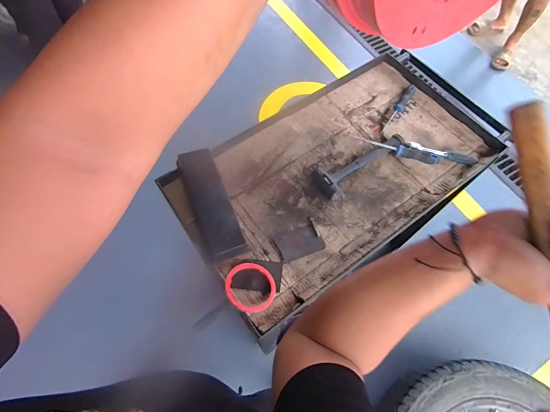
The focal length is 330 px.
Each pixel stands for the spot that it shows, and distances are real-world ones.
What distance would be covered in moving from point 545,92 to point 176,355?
2514mm

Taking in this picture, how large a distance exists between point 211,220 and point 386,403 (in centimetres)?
104.1

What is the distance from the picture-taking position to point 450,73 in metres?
2.468

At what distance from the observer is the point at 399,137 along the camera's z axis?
0.907 meters

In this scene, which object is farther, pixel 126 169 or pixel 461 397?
pixel 461 397

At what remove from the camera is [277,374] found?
0.407 metres

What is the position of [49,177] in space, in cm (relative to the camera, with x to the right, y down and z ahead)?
(-12.8, -1.6, 18.9)

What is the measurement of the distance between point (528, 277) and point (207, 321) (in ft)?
3.734

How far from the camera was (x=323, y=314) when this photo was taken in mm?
421

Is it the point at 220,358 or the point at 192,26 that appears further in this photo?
the point at 220,358

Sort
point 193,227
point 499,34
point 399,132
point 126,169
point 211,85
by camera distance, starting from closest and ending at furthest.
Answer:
point 126,169, point 211,85, point 193,227, point 399,132, point 499,34

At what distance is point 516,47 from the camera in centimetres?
219.9

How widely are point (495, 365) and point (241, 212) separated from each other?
107.3 cm

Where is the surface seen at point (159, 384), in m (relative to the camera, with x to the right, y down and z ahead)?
(-0.171, 0.264, 0.493)

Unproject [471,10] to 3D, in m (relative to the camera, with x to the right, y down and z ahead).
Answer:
(0.251, -0.250, 0.425)

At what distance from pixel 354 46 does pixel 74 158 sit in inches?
102.37

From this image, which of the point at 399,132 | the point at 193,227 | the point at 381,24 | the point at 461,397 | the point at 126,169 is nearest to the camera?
the point at 126,169

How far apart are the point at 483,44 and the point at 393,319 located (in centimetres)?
262.8

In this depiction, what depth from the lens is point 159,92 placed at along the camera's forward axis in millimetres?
215

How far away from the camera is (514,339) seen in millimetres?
1160

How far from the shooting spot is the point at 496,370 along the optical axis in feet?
3.728

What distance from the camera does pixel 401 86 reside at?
1017mm
